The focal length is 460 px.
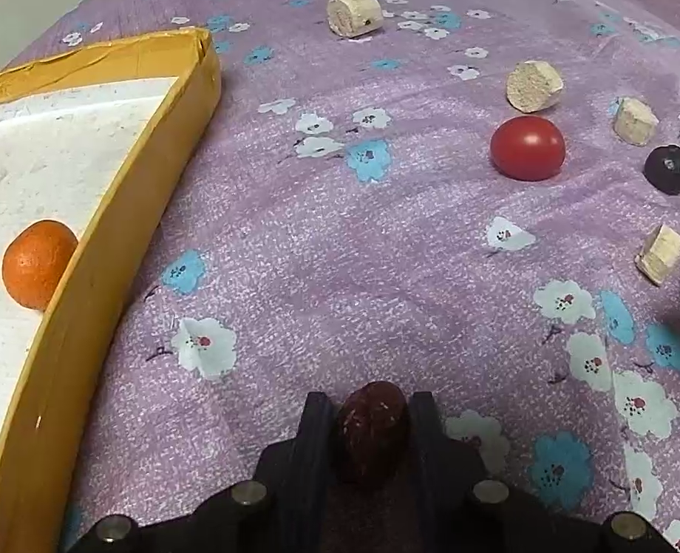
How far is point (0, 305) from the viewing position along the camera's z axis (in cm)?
15.6

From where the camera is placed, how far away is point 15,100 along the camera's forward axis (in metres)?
0.25

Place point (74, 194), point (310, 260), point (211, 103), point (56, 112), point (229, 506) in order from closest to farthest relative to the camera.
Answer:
point (229, 506) → point (310, 260) → point (74, 194) → point (211, 103) → point (56, 112)

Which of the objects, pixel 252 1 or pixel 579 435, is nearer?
pixel 579 435

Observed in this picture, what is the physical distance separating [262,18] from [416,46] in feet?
0.48

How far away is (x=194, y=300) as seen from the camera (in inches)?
5.95

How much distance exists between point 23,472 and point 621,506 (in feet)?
0.53

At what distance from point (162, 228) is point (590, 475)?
17.7cm

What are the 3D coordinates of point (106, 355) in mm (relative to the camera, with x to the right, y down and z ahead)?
(-78, 26, 136)

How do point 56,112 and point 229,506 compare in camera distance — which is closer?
point 229,506

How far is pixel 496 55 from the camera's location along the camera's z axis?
0.858 feet

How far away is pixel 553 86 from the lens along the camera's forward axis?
0.20 m

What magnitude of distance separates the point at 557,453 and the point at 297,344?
0.276 feet

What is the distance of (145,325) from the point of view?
144 mm

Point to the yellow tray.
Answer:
(92,262)

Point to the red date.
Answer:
[372, 432]

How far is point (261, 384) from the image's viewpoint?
0.13m

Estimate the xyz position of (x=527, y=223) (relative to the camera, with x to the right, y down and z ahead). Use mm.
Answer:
(72, -21, 165)

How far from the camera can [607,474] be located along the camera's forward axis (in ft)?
0.34
